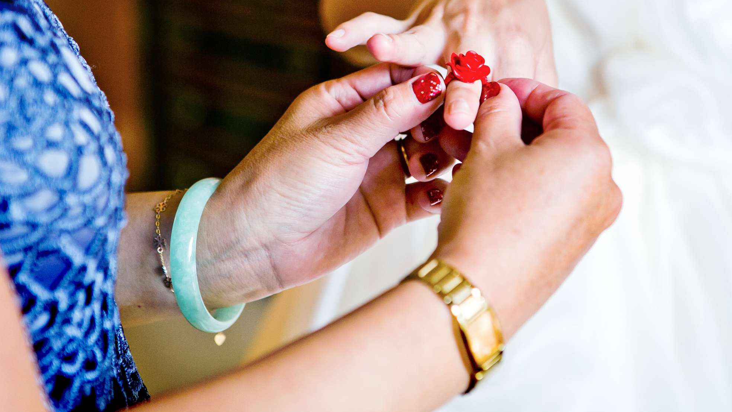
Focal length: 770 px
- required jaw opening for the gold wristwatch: 1.7cm
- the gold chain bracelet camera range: 46.1cm
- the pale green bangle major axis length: 8.0cm
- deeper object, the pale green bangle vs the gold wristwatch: the pale green bangle
